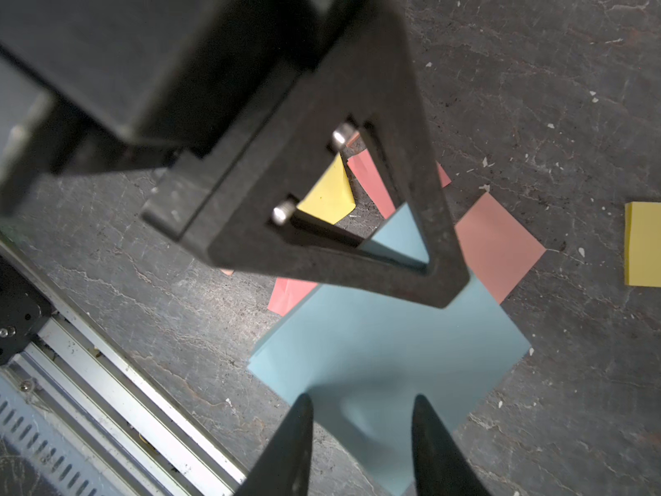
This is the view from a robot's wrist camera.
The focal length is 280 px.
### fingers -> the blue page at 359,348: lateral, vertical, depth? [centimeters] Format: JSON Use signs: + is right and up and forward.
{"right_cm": -0.3, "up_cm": 1.4, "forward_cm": 1.2}

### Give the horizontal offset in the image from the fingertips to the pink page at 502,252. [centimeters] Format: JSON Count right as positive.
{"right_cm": 13.1}

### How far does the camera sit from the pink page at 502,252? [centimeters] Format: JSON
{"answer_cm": 27.0}

